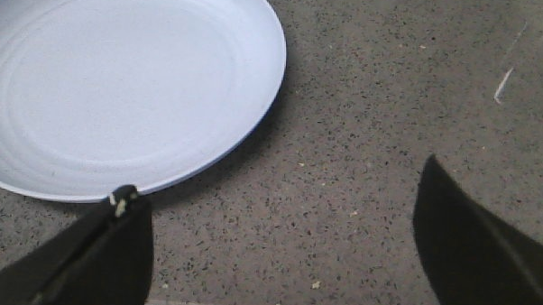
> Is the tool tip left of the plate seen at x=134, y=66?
No.
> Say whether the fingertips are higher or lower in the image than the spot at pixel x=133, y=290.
Higher.
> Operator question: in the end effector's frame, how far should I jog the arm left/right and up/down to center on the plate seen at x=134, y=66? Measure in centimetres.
10.6 centimetres left, 2.8 centimetres down.
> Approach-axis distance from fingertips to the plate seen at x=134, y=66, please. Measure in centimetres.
Around 21.9 centimetres.
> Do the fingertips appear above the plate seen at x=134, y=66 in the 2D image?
No.
